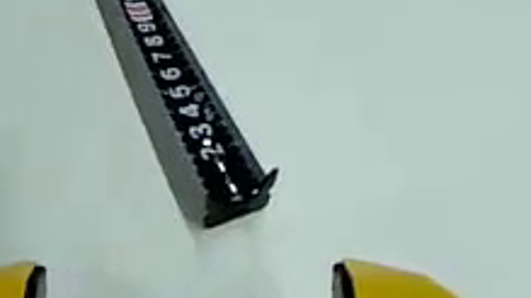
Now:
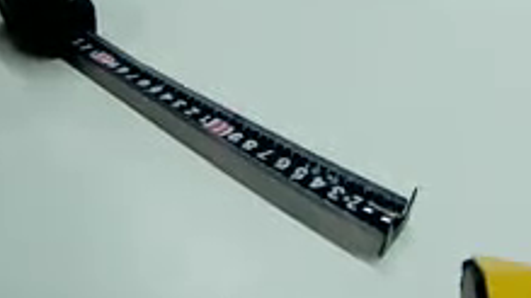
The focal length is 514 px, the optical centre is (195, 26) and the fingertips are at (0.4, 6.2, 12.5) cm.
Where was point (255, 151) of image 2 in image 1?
[154, 49]
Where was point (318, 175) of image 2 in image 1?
[197, 103]
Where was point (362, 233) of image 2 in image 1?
[194, 192]
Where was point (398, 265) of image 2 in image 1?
[223, 248]
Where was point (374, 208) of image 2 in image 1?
[228, 169]
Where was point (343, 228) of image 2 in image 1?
[182, 176]
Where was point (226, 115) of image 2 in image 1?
[155, 2]
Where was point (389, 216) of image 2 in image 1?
[235, 188]
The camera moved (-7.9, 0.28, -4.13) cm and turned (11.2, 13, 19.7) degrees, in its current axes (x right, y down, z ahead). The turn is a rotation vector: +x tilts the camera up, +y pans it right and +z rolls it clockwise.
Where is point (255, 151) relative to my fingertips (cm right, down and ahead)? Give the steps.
Same point in image 1: (154, 49)
Lens distortion: small
Corrected for the turn = (154, 49) rotated by (-11.2, -13, -19.7) degrees = (60, 188)
Disparity in x = 60 - 255 = -195 px
Pixels from centre = 60 - 195 = -135 px
Depth = (focal length * move right - pixels from centre * move ahead) / disparity = (514 * (-7.9) - (-135) * (-4.13)) / (-195) = (-4060.6 - 557.55) / (-195) = -4618.15 / (-195) = 23.7 cm
Right of the camera = (x - centre x) * depth / focal length = (255 - 195) * 23.7 / 514 = 2.8 cm
Down from the camera = (y - centre y) * depth / focal length = (151 - 26) * 23.7 / 514 = 5.8 cm
Offset = (right, down, depth) - fingertips = (2.8, 5.8, 23.7) - (0.4, 6.2, 12.5) = (2.4, -0.4, 11.2) cm
Between the fingers? no
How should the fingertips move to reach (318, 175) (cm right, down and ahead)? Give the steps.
Same point in image 1: (197, 103)
Lens distortion: small
Corrected for the turn = (197, 103) rotated by (-11.2, -13, -19.7) degrees = (124, 226)
Disparity in x = 124 - 318 = -194 px
Pixels from centre = 124 - 195 = -71 px
Depth = (focal length * move right - pixels from centre * move ahead) / disparity = (514 * (-7.9) - (-71) * (-4.13)) / (-194) = (-4060.6 - 293.23) / (-194) = -4353.83 / (-194) = 22.4 cm
Right of the camera ≈ 5.6 cm
Down from the camera ≈ 6.9 cm
Offset = (right, down, depth) - fingertips = (5.6, 6.9, 22.4) - (0.4, 6.2, 12.5) = (5.2, 0.7, 9.9) cm
Between the fingers? no
